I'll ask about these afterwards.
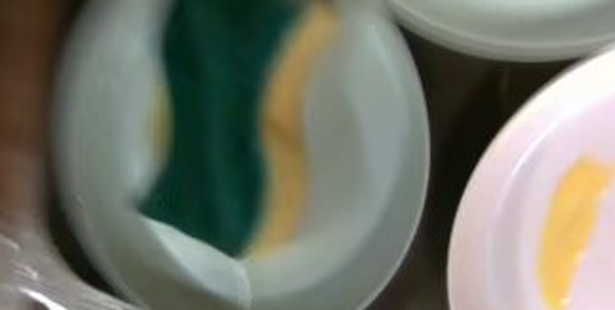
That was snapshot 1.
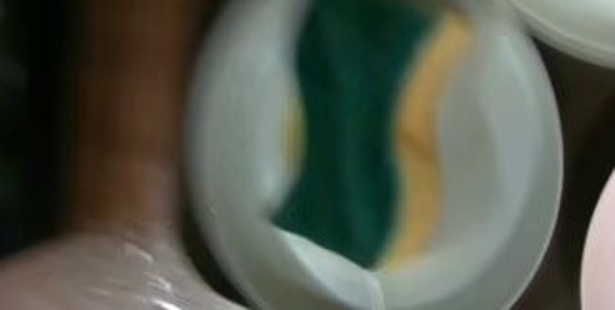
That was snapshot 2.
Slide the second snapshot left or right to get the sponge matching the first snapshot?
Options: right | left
left
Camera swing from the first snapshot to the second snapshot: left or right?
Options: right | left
left
